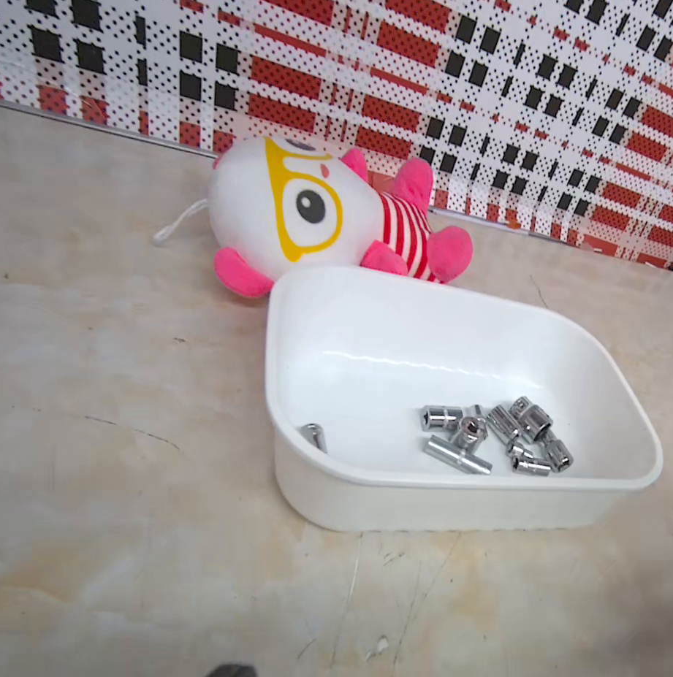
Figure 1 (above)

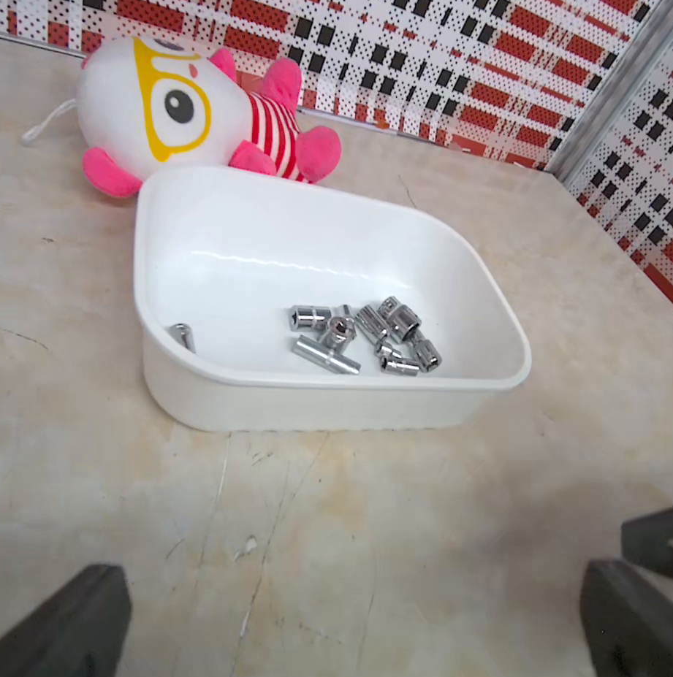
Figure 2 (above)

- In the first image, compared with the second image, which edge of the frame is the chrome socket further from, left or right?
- Left
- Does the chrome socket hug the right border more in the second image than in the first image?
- No
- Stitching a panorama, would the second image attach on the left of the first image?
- No
